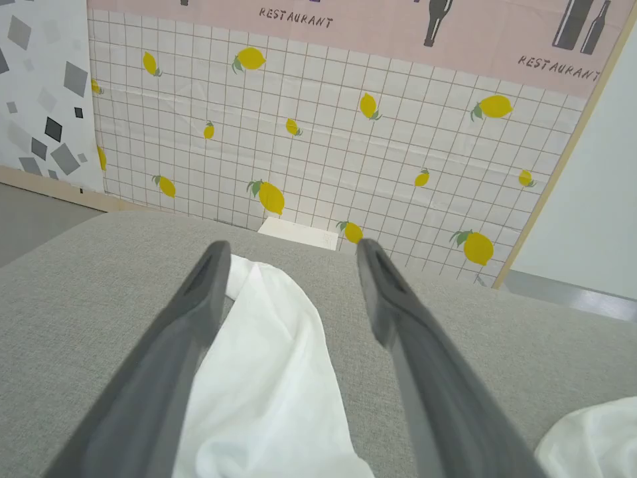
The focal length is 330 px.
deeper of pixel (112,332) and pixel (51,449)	Pixel (112,332).
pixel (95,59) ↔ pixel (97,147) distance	26.2 centimetres.
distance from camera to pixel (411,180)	88.3 centimetres.
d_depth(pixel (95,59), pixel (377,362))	54.7 centimetres.
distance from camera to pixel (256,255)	39.5 centimetres.
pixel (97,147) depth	95.0 centimetres.
